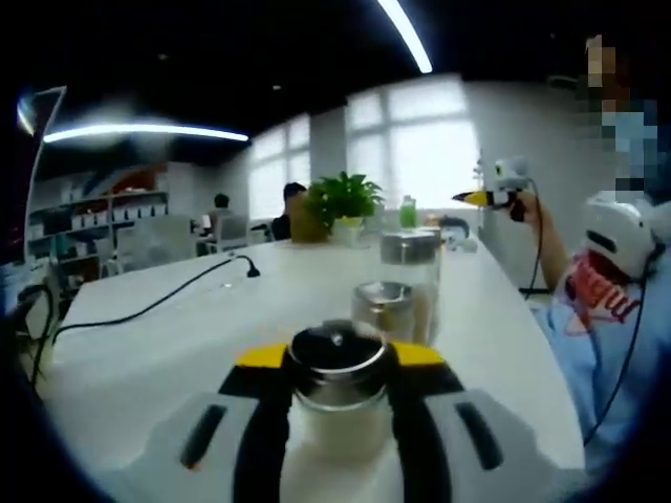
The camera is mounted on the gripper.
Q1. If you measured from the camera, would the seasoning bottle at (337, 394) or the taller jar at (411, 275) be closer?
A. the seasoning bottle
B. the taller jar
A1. A

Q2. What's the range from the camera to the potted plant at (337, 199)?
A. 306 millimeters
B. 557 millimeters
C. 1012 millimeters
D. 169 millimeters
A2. C

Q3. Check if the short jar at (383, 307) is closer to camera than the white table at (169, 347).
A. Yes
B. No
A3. A

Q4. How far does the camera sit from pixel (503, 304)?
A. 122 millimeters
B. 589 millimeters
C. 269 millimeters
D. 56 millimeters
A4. C

